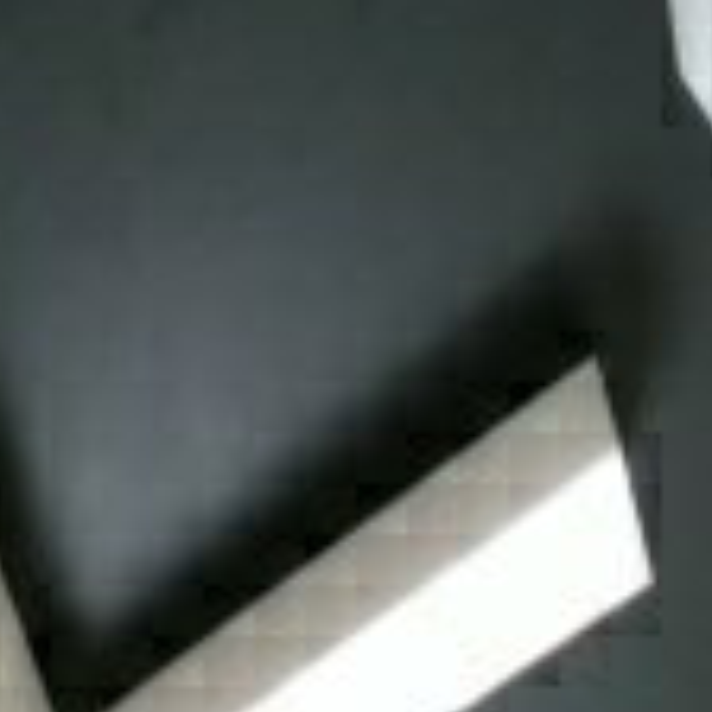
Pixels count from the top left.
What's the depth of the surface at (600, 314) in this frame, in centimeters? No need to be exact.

From the lens, the surface at (600, 314) is about 24 cm away.

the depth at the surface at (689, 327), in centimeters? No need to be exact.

The surface at (689, 327) has a depth from the camera of 24 cm.

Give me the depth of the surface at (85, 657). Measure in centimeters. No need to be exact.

Seen from the camera, the surface at (85, 657) lies at a depth of 27 cm.

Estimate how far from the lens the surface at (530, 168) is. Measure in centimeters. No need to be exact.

Along the camera's viewing axis, the surface at (530, 168) is 24 cm out.

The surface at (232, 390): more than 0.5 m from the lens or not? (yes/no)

no

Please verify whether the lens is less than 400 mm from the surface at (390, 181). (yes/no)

yes

